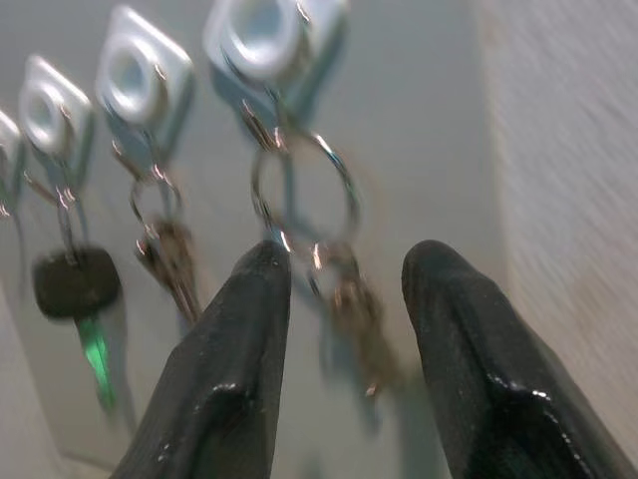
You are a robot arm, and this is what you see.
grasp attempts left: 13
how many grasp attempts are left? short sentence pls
There are 13 grasp attempts left.
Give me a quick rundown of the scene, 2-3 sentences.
A row of small pale holders is mounted on a grey panel, with metal rings and keys hanging from them. Two black gripper fingers reach in from the bottom, on either side of the nearest bunch. The picture is blurry, and a rough whitish surface shows on the right.
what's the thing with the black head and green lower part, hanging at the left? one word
Key
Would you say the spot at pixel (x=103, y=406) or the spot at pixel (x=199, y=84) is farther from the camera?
Comparing the spot at pixel (x=103, y=406) with the spot at pixel (x=199, y=84), the object at greater depth is the spot at pixel (x=103, y=406).
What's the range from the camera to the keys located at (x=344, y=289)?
The keys located at (x=344, y=289) has a depth from the camera of 5.2 in.
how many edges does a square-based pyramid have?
Eight edges
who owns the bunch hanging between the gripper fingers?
Can't tell who owns it from a photo.
